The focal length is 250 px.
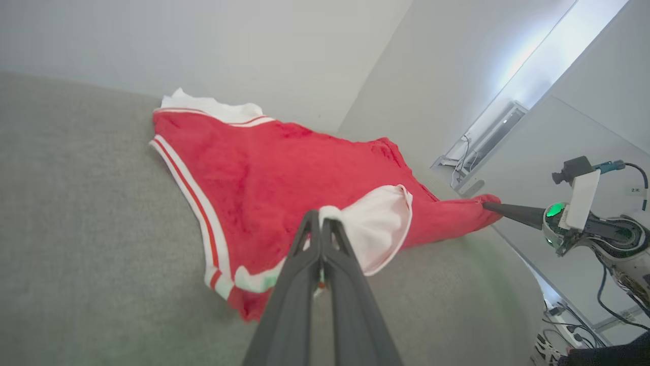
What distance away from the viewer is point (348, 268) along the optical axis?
0.07 metres

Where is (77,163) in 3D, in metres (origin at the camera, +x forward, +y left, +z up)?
(0.179, 0.186, 0.023)

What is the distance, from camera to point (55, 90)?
22.6cm

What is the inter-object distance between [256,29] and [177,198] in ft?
1.48

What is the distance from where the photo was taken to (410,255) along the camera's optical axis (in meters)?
0.32

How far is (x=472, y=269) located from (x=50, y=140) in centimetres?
52.2

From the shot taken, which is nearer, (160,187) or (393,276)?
(160,187)

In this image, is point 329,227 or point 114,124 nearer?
point 329,227

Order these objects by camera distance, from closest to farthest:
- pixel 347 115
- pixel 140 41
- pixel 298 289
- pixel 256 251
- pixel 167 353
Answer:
1. pixel 298 289
2. pixel 167 353
3. pixel 256 251
4. pixel 140 41
5. pixel 347 115

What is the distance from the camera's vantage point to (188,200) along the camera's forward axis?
0.20 meters

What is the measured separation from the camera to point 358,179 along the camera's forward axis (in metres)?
0.36

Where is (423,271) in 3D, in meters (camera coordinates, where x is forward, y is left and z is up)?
(0.314, -0.125, -0.099)

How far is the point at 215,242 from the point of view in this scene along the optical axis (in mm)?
187

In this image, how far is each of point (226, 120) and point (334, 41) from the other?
0.43 meters

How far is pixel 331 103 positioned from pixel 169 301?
678mm

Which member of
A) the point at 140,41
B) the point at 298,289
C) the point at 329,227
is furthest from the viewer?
the point at 140,41

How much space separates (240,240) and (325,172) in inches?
6.58

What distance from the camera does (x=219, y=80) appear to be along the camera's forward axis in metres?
0.52

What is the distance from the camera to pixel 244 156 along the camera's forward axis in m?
0.27

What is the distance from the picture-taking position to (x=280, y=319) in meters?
0.06

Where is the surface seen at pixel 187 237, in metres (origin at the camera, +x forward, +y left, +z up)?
(0.181, 0.102, -0.032)

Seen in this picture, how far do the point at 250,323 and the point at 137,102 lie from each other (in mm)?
274
